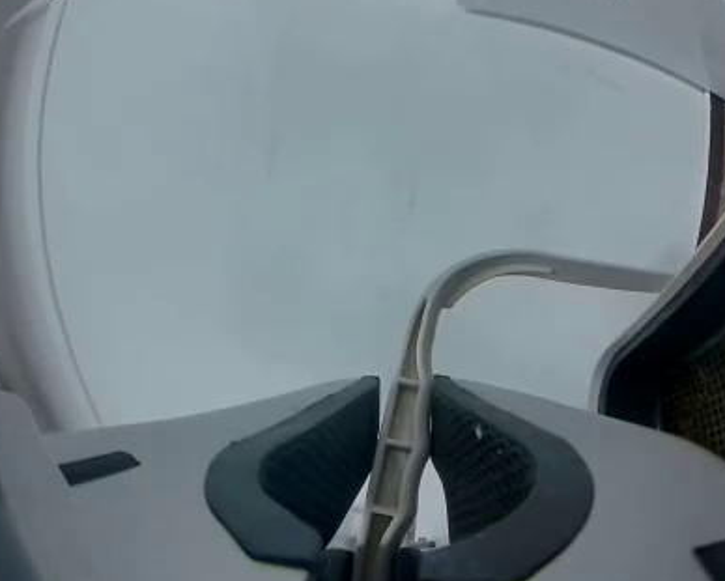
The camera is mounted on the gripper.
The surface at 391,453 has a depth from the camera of 0.110 metres.
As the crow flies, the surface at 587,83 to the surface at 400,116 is 0.417 metres.
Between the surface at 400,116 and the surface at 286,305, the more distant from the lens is the surface at 286,305.
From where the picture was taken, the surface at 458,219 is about 0.518 metres away.
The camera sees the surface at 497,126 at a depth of 0.445 metres.
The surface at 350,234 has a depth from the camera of 0.552 metres.
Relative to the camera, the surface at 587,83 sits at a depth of 0.377 metres.
